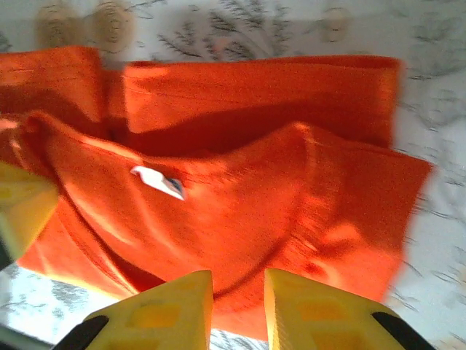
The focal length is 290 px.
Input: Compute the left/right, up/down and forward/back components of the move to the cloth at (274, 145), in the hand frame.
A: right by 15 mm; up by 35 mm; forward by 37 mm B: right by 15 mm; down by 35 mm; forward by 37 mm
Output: A
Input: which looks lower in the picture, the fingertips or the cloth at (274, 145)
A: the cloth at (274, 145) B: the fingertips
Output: B
